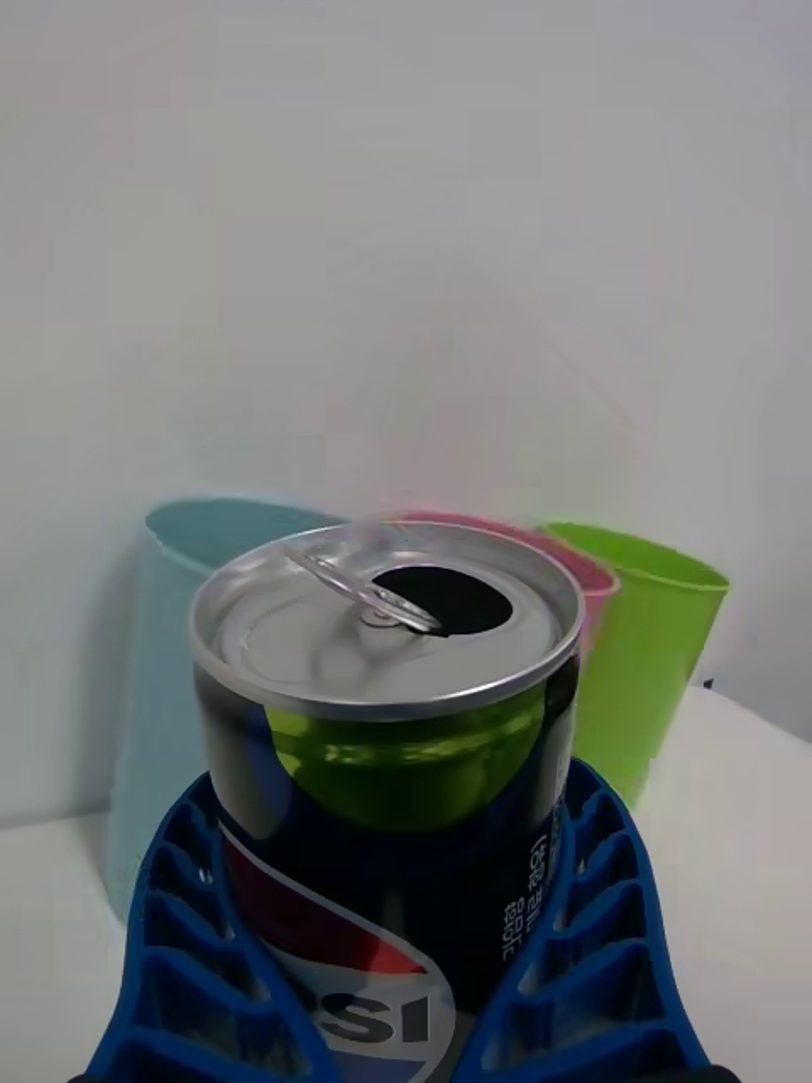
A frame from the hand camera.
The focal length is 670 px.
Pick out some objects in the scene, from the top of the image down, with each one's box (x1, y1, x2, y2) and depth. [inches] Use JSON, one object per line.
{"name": "light blue plastic cup", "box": [105, 498, 343, 919], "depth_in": 13.0}
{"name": "pink plastic cup", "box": [398, 511, 621, 657], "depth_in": 18.9}
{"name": "green plastic cup", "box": [543, 523, 729, 804], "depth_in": 20.1}

